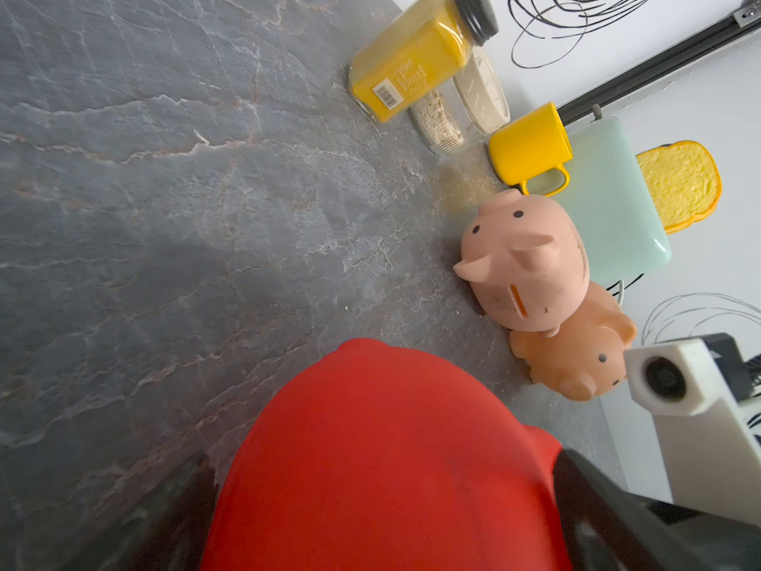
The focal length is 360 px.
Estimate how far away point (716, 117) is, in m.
0.63
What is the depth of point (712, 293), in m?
0.61
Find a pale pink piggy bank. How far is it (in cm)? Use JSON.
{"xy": [525, 270], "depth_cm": 28.1}
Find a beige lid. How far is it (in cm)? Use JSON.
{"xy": [478, 84], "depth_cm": 31.2}
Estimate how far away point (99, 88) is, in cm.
13.6
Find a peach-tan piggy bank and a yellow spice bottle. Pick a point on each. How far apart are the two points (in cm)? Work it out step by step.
Peach-tan piggy bank: at (574, 362), depth ~ 33.2 cm
Yellow spice bottle: at (417, 53), depth ~ 24.5 cm
Difference across the image ~ 27.0 cm
Depth difference = 33.2 - 24.5 = 8.7 cm
Straight-line distance = sqrt(difference across the image**2 + depth difference**2) = sqrt(27.0**2 + 8.7**2) = 28.4 cm
